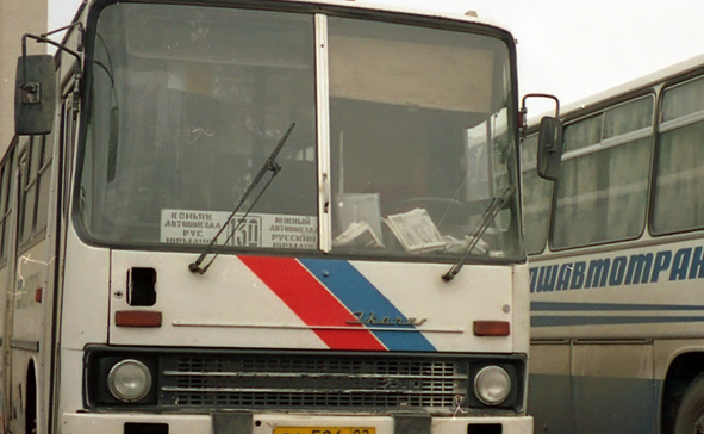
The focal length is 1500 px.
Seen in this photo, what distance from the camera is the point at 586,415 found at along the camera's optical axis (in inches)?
471

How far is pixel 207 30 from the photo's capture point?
8.54m

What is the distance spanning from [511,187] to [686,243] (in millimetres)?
2476

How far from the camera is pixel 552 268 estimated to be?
43.1 feet

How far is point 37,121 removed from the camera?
8.24 meters

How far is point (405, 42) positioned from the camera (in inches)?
347

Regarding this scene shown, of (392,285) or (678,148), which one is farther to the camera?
(678,148)

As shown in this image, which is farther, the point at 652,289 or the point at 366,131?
the point at 652,289

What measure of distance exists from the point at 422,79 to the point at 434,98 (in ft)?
0.44

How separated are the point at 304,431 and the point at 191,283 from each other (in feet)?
3.23

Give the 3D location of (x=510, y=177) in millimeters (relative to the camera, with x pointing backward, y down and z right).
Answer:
(-8727, -234, 924)

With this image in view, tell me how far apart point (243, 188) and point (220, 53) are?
81cm

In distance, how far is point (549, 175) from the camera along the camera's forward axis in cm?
930

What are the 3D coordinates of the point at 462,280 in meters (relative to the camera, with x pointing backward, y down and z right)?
(-8.43, 0.36, 0.62)

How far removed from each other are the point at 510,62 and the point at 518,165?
656 mm

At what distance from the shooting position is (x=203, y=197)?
8.23 metres

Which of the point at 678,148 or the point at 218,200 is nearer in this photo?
the point at 218,200

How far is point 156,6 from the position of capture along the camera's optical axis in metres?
8.53

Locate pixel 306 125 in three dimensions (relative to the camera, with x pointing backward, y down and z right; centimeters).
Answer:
(-845, -51, -25)

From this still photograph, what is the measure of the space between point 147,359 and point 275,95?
5.37 feet

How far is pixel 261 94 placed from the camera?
8468 mm
